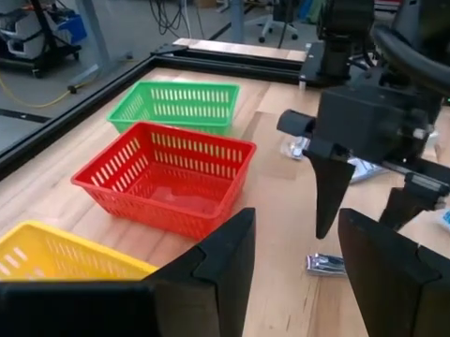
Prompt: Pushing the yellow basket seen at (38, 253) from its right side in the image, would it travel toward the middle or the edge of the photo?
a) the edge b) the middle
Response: a) the edge

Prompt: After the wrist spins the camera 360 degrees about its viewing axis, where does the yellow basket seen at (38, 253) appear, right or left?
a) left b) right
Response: a) left

